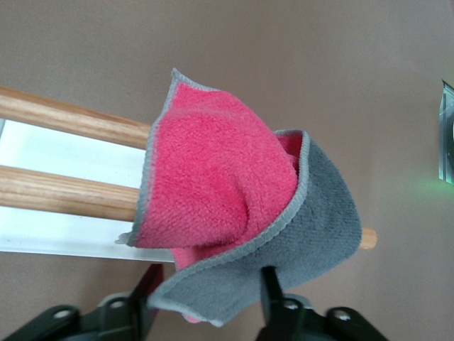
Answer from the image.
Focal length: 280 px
**Question:** If the robot picked up the grey cloth @ 316,234, which horizontal direction would it need to carry it to reach the white tray @ 29,147?
**Answer:** Left

**Question:** Imagine the robot picked up the grey cloth @ 316,234 and placed it at the white tray @ 29,147. Would it have moved the object closer to the camera or farther from the camera?
**Answer:** Farther

**Question:** In the image, is the grey cloth @ 316,234 up or down from the white tray @ 29,147?
**Answer:** Down

